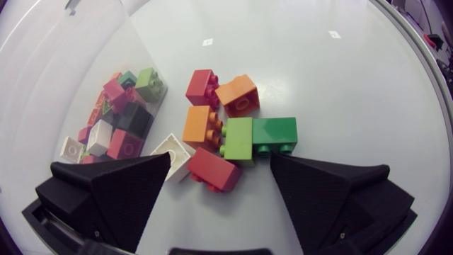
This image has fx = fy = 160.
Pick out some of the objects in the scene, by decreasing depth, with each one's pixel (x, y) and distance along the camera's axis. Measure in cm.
- light green toy brick: [148, 85], 16.6 cm
- black toy brick: [134, 119], 15.2 cm
- pink toy brick: [132, 95], 14.2 cm
- red toy brick: [200, 91], 14.1 cm
- pink toy brick: [123, 144], 13.9 cm
- light green toy brick: [128, 79], 13.3 cm
- white toy brick: [180, 156], 13.2 cm
- orange toy brick: [239, 97], 12.8 cm
- orange toy brick: [202, 128], 12.3 cm
- black toy brick: [112, 118], 12.2 cm
- pink toy brick: [115, 95], 12.0 cm
- white toy brick: [98, 142], 10.9 cm
- light green toy brick: [238, 149], 10.7 cm
- dark green toy brick: [276, 134], 10.4 cm
- red toy brick: [96, 113], 10.3 cm
- red toy brick: [221, 176], 10.2 cm
- pink toy brick: [88, 159], 9.8 cm
- pink toy brick: [83, 137], 9.1 cm

